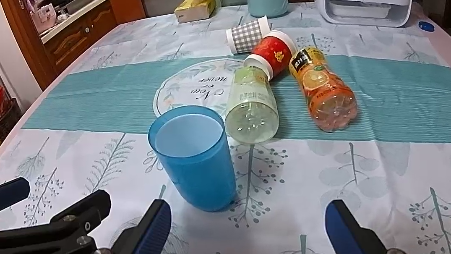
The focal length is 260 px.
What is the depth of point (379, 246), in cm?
8.0
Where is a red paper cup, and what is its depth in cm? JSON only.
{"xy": [275, 53], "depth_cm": 39.7}
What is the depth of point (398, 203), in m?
0.24
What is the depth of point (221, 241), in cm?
24.3
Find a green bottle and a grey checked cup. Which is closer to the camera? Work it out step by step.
Green bottle: pixel (250, 108), depth ≈ 29.6 cm
Grey checked cup: pixel (247, 37), depth ≈ 47.2 cm
Depths: 29.6 < 47.2
Answer: green bottle
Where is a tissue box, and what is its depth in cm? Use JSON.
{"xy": [197, 9], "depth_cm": 68.1}
